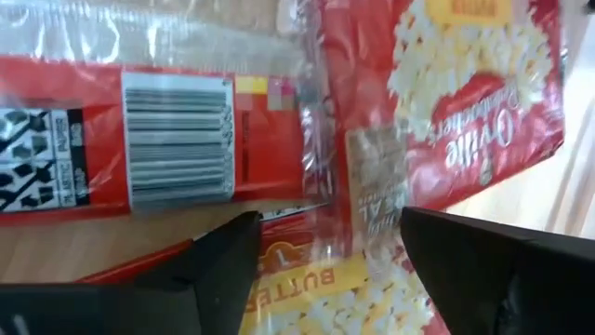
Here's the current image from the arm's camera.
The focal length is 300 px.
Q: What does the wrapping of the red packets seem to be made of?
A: The wrapping seems to be thin, shiny plastic.
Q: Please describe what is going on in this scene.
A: Red packets with pictures of popcorn are lying on a light brown surface, some overlapping. Black gripper fingers reach in from the bottom of the view, close to the packets. One packet shows a barcode and another has the word "BUTTER" on it.
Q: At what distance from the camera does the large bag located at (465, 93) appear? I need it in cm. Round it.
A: 12
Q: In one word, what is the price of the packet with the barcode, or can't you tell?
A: Unknown
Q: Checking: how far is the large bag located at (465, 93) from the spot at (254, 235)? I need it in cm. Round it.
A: 10
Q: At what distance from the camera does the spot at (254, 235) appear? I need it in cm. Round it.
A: 10
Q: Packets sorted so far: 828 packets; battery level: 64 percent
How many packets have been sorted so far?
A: 828 packets
